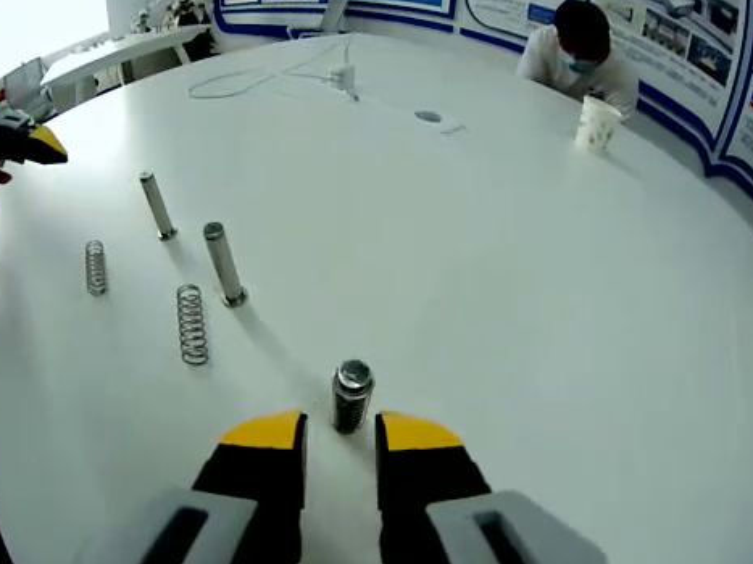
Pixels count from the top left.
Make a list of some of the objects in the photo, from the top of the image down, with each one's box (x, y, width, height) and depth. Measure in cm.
- white paper cup: [576, 95, 46, 58], 38.0 cm
- metal cylinder: [139, 172, 38, 68], 24.3 cm
- metal cylinder: [203, 222, 44, 86], 19.9 cm
- metal spring: [85, 240, 23, 57], 21.8 cm
- metal spring: [176, 284, 32, 82], 18.8 cm
- metal cylinder: [332, 359, 42, 74], 11.2 cm

